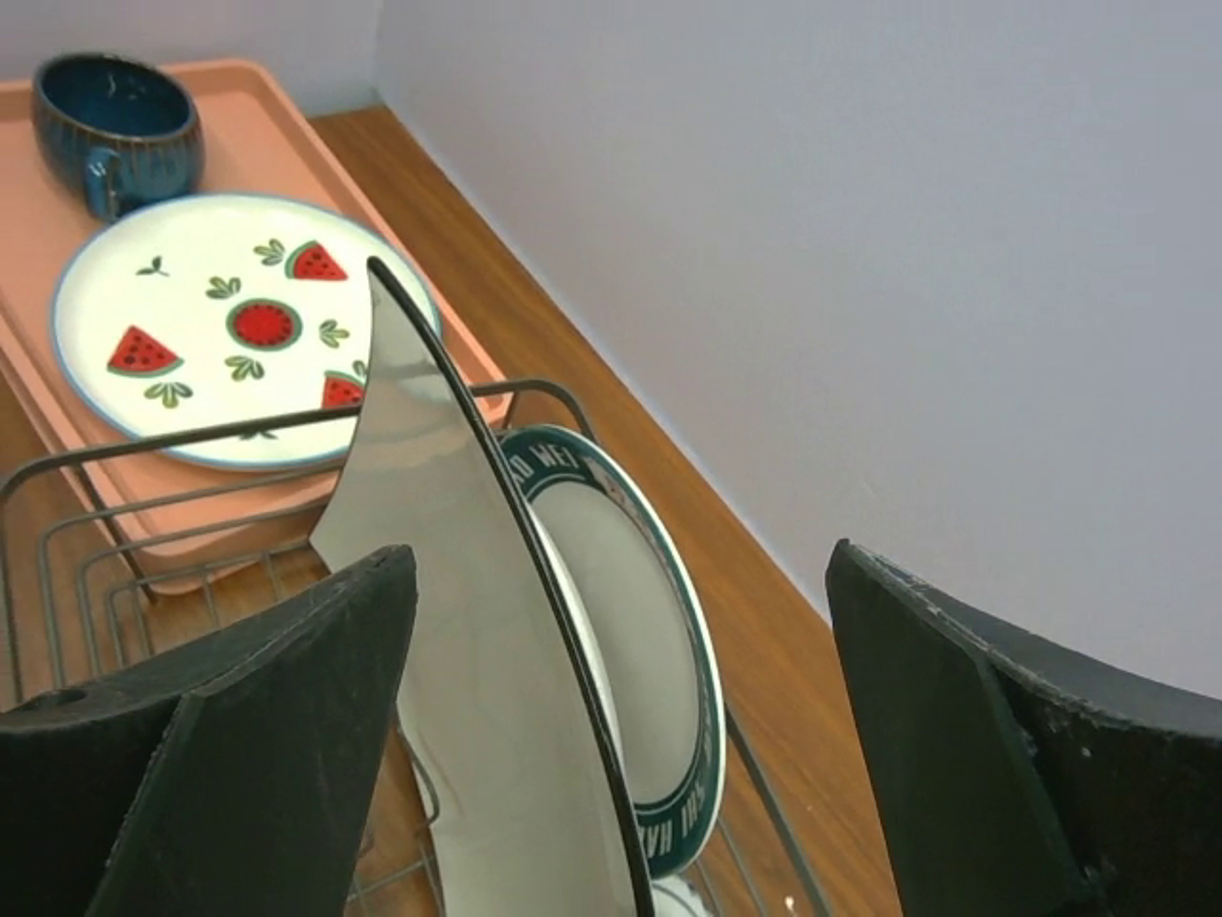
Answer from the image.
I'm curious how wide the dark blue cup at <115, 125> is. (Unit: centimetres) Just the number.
8.6
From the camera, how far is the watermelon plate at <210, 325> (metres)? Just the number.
0.429
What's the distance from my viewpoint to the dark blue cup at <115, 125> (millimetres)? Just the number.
445
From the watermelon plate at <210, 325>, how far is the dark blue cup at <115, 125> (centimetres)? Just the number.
14.2
